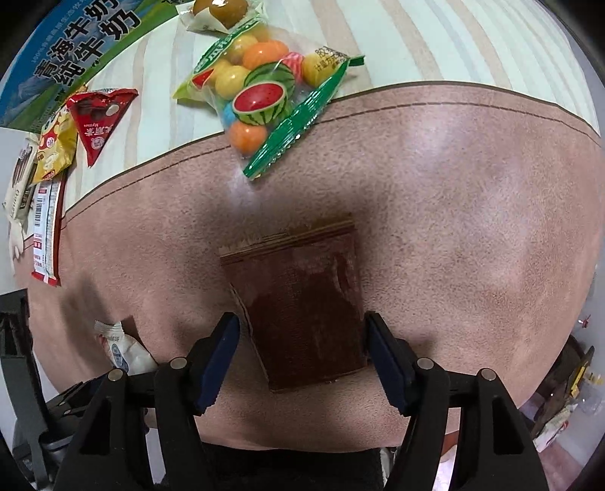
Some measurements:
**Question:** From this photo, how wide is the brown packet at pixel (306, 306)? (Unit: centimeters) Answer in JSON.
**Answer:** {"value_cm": 5.8}

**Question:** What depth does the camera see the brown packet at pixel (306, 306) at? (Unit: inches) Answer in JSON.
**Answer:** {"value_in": 4.4}

